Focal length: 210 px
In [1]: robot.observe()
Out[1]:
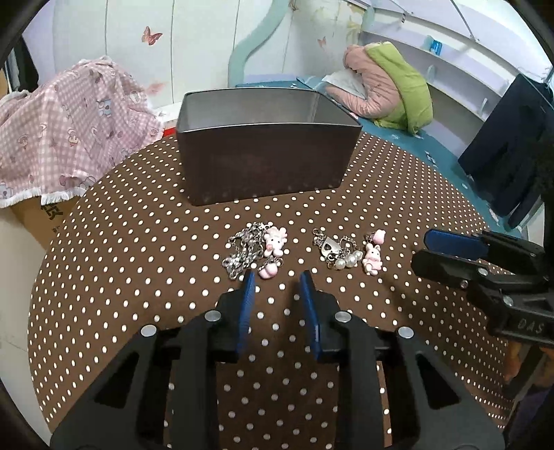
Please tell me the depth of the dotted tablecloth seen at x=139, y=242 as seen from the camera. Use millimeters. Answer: Close to 138 mm.
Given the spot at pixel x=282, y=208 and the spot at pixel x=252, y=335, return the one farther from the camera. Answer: The spot at pixel x=282, y=208, it's more distant.
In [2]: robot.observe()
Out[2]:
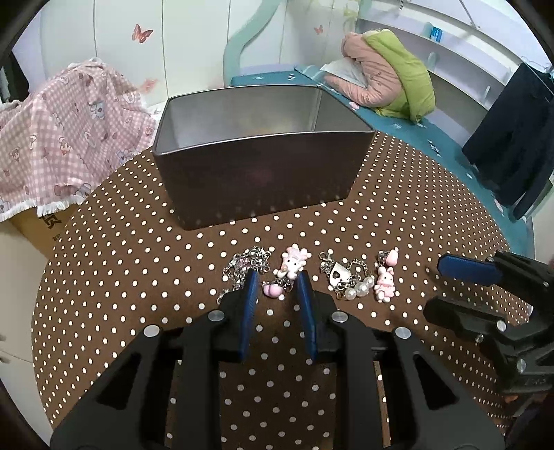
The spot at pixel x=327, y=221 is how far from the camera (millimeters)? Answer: Roughly 164 mm.
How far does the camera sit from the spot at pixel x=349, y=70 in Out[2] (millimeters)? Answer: I'd say 1015 mm.
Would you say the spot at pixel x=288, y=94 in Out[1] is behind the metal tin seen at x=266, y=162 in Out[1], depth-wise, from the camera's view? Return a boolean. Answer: true
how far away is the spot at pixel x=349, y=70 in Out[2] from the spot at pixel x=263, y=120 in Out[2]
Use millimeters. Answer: I get 1266 mm.
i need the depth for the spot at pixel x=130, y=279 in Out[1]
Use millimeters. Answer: 119 mm from the camera.
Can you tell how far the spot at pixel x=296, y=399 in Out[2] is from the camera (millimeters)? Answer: 87 mm from the camera.
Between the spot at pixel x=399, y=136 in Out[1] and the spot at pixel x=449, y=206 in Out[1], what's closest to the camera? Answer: The closer one is the spot at pixel x=449, y=206 in Out[1].
